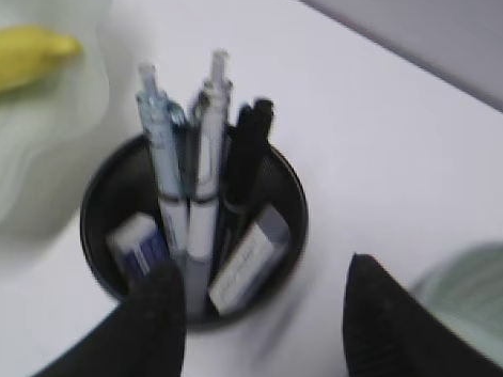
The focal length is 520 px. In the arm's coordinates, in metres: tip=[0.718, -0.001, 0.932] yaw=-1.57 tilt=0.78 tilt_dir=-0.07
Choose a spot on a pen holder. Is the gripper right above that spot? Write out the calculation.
Pen holder: at (123, 188)
Going straight down, the gripper lands at: (243, 345)
Offset right in the image ≈ -0.049 m
Offset up in the image ≈ 0.052 m
Image right, in the arm's axes = (cos(yaw), sin(yaw)) = (cos(-1.57), sin(-1.57)) = (0.001, -1.000)
Image up, in the arm's axes = (-sin(yaw), cos(yaw)) = (1.000, 0.001)
Move = offset right · image right + offset up · image up = -0.049 · (0.001, -1.000) + 0.052 · (1.000, 0.001) = (0.052, 0.049) m
New position = tip + move = (0.718, -0.001) + (0.052, 0.049) = (0.770, 0.048) m
Length of the move = √(0.052² + 0.049²) = 0.071 m
Lined up (within 0.02 m)? 0.071 ≥ 0.02, so no
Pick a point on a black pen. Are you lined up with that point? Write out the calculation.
Black pen: at (246, 155)
Going straight down, the gripper lands at: (243, 345)
Offset right in the image ≈ -0.002 m
Offset up in the image ≈ 0.063 m
Image right, in the arm's axes = (cos(yaw), sin(yaw)) = (cos(-1.57), sin(-1.57)) = (0.001, -1.000)
Image up, in the arm's axes = (-sin(yaw), cos(yaw)) = (1.000, 0.001)
Move = offset right · image right + offset up · image up = -0.002 · (0.001, -1.000) + 0.063 · (1.000, 0.001) = (0.063, 0.002) m
New position = tip + move = (0.718, -0.001) + (0.063, 0.002) = (0.781, 0.001) m
Length of the move = √(0.063² + 0.002²) = 0.063 m
Lined up (within 0.02 m)? 0.063 ≥ 0.02, so no
